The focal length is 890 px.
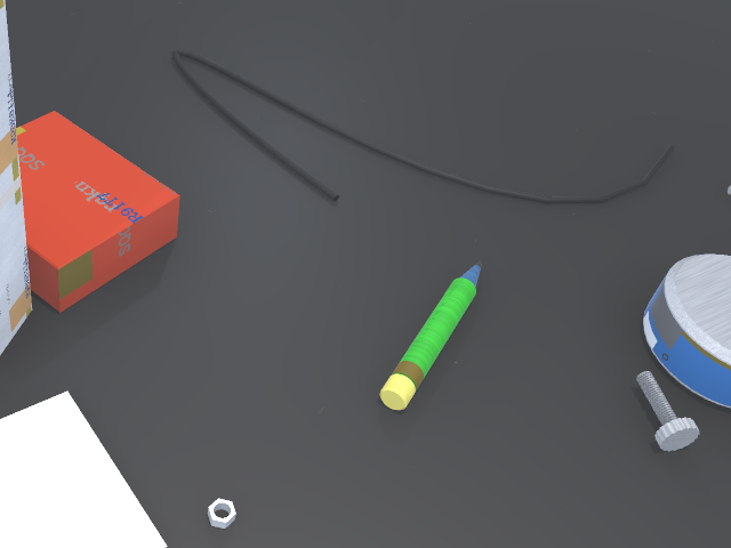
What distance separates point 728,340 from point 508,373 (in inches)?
4.19

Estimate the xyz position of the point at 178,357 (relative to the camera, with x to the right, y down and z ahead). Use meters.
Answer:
(-0.085, 0.038, 0.403)

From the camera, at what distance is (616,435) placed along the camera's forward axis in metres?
0.42

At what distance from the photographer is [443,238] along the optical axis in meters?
0.50

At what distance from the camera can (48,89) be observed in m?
0.52

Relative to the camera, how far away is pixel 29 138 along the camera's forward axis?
17.46 inches

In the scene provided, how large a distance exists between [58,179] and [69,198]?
0.047 feet

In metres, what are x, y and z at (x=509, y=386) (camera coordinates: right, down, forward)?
(0.070, 0.054, 0.431)

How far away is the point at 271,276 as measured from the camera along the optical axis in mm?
451

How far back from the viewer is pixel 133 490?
0.35 meters

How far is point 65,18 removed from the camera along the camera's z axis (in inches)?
22.86

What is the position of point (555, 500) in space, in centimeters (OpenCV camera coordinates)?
(8.3, 9.9, 39.0)

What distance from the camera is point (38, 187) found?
1.377 feet

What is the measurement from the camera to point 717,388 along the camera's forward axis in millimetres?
440
